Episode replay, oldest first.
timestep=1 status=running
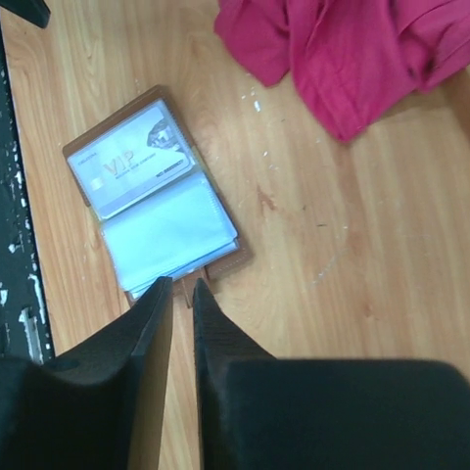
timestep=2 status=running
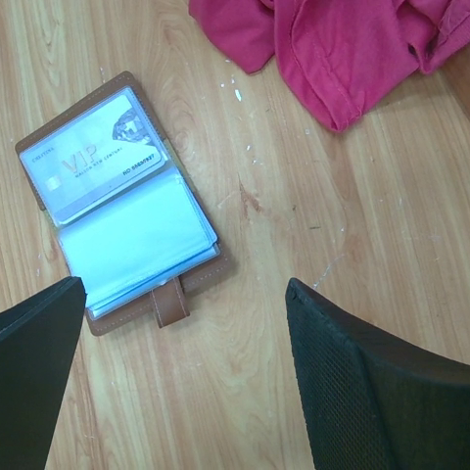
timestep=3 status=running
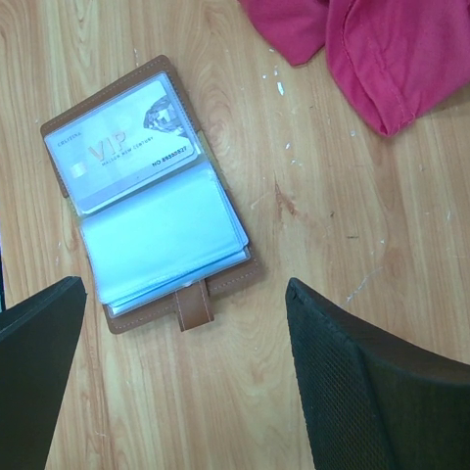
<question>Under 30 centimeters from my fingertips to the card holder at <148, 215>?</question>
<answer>Yep.</answer>
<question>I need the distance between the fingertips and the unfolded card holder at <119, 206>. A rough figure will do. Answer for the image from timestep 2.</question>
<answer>15 centimeters.</answer>
